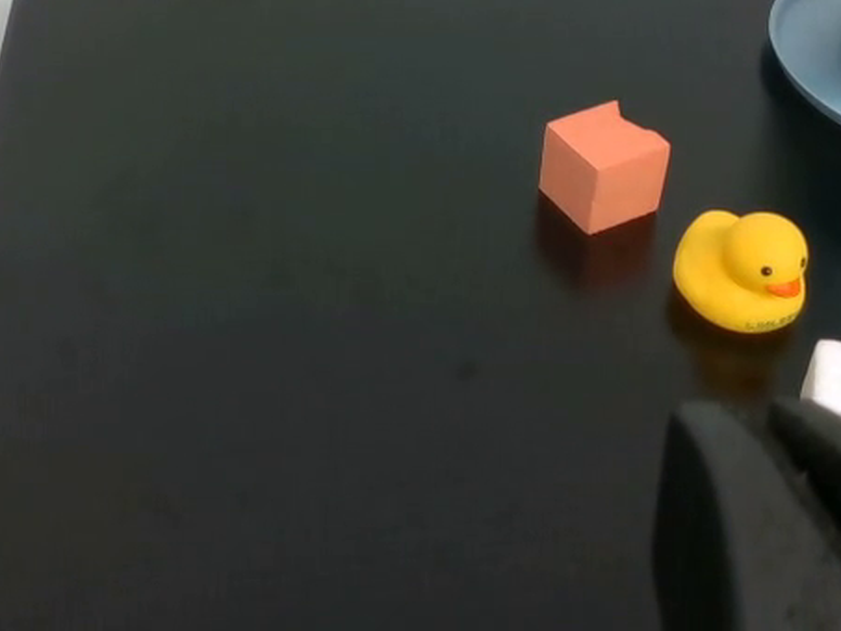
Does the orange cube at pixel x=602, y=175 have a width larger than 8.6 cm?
no
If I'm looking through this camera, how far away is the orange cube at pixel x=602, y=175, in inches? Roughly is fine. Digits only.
19
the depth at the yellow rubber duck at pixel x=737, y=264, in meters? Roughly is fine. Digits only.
0.45
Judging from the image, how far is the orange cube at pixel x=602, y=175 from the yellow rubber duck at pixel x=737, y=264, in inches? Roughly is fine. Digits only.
3
